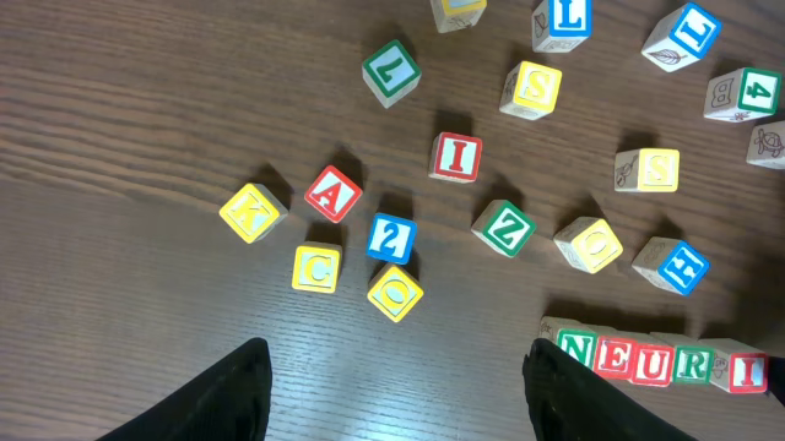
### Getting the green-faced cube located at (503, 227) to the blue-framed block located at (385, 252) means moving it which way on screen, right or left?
left

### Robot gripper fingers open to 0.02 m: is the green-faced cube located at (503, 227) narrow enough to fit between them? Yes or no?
no

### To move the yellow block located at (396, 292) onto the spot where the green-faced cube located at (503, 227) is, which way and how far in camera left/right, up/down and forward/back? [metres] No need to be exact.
right by 0.07 m, up by 0.04 m, forward by 0.00 m

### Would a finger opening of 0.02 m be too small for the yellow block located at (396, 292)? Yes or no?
yes

